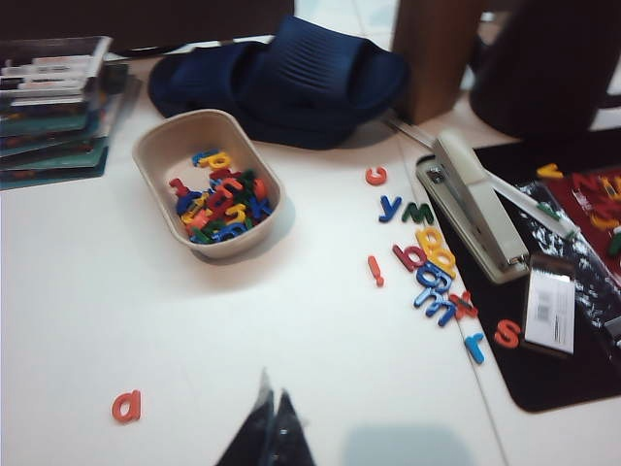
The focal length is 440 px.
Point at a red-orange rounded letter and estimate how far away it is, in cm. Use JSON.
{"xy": [127, 405], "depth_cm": 36.5}
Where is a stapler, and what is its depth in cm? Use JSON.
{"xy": [479, 209], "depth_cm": 40.9}
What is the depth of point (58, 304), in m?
0.422
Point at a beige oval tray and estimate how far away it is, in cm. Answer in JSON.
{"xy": [160, 146], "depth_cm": 49.4}
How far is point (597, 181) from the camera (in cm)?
47.0
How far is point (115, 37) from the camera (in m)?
0.597
